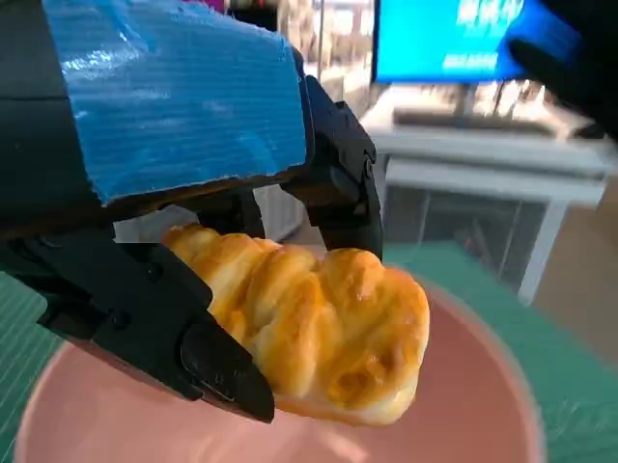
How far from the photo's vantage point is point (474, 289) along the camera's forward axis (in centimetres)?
40.2

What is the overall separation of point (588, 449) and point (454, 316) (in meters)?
0.127

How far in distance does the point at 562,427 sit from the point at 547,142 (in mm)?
945

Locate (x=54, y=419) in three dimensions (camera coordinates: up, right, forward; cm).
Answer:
(-6.7, -9.2, 13.6)

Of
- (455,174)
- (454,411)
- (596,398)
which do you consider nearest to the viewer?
(454,411)

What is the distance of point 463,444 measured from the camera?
6.98 inches

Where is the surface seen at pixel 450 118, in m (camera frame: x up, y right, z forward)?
(0.354, 0.436, 1.153)

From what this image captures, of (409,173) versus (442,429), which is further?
(409,173)

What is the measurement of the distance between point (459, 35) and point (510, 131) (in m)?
0.315

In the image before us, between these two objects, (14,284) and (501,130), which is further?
(501,130)

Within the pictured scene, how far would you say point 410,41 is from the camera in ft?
3.641

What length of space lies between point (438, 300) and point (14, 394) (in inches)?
11.09

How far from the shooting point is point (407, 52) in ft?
3.683

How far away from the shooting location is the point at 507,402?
6.47 inches

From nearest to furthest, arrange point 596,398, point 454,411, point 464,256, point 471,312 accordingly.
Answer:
point 454,411 → point 596,398 → point 471,312 → point 464,256

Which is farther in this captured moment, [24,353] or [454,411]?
[24,353]

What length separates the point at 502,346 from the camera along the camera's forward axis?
12.50 inches

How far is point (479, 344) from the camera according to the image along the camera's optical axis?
0.641ft

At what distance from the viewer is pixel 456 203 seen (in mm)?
1216

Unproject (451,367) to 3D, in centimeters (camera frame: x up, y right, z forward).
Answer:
(-7.3, 7.8, 20.6)

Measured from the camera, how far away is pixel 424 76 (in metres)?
1.140

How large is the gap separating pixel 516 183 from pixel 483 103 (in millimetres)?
417

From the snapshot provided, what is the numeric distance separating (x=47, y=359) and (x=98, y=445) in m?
0.168
